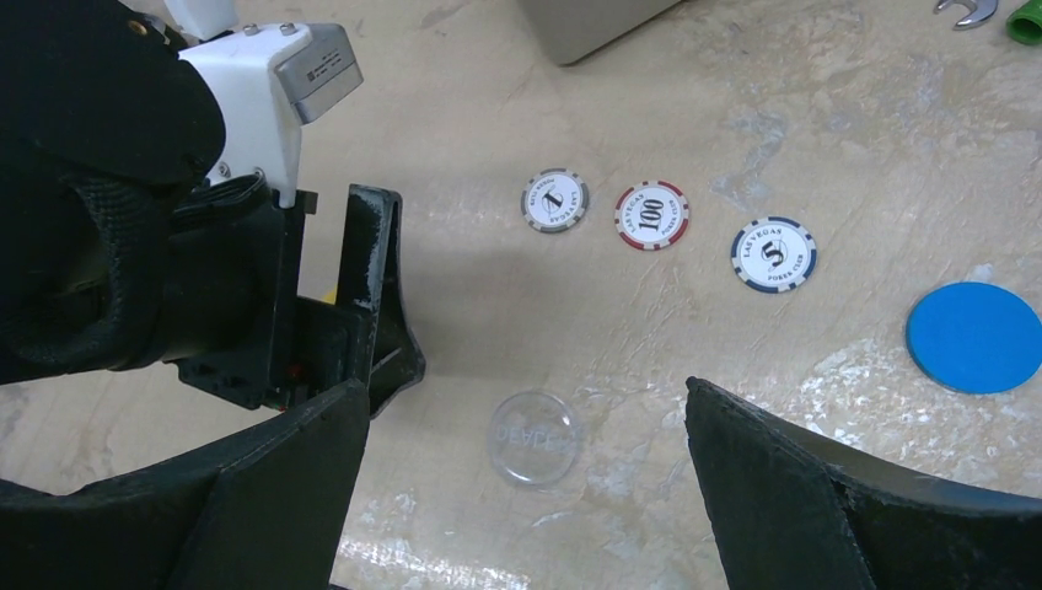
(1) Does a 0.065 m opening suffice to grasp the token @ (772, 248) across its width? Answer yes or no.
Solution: yes
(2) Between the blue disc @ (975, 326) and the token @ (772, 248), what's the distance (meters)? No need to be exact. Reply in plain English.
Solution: Approximately 0.09 m.
